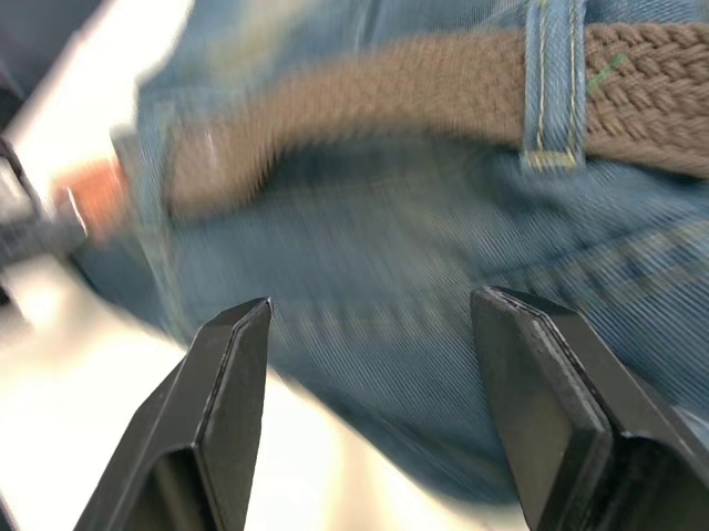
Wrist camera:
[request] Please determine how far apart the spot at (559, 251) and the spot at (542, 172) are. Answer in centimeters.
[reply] 1.8 centimeters
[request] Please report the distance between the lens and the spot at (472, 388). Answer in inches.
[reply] 4.1 inches
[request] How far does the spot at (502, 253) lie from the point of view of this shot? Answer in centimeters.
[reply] 10.4 centimeters
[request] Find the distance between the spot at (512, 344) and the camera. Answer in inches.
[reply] 3.0 inches
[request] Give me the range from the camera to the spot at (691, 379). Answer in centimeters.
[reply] 8.0 centimeters
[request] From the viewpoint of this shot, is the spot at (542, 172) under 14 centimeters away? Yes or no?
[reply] Yes
